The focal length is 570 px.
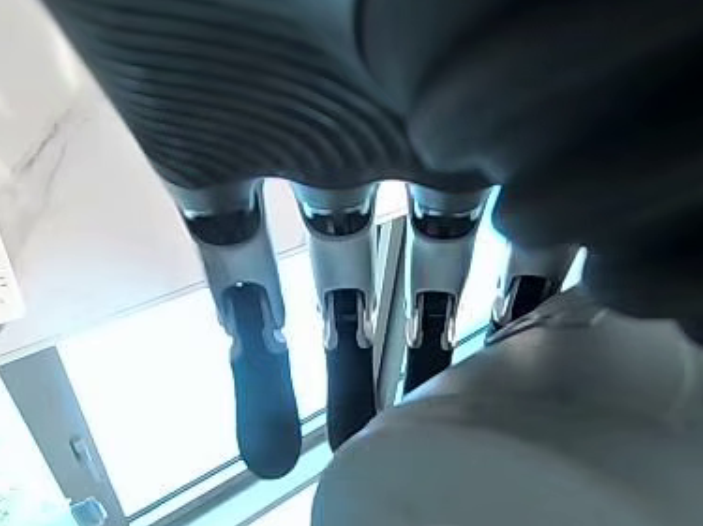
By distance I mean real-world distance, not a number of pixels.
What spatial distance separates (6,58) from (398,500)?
2.624 feet

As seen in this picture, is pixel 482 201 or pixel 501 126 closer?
pixel 501 126

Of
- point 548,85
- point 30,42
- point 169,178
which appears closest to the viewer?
point 548,85

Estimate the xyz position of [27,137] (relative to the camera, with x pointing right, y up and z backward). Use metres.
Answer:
(-0.414, 0.157, -0.809)

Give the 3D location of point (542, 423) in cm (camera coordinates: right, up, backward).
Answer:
(2.6, -2.2, -7.3)

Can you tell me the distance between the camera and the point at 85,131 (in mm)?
850

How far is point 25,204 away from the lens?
85.5cm

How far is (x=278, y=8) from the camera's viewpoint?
0.233 ft

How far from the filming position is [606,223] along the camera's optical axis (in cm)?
6.3

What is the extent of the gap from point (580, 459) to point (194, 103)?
0.071 meters

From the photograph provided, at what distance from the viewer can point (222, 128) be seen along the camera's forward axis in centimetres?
9.0

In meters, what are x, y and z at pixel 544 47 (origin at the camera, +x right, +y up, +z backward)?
(0.018, 0.020, -0.054)

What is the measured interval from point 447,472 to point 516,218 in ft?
0.123

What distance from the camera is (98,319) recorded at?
41.70 inches

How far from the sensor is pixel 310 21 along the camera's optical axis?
72 mm

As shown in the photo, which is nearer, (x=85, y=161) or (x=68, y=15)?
(x=68, y=15)

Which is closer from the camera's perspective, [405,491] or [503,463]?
[503,463]

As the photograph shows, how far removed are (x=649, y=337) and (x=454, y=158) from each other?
41 millimetres

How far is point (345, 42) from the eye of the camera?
72mm

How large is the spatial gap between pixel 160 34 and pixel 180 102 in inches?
0.43

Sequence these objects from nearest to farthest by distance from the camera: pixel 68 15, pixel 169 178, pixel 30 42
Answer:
pixel 68 15, pixel 169 178, pixel 30 42

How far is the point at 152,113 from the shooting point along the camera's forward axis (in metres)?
0.089

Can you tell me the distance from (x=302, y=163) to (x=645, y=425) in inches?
2.55
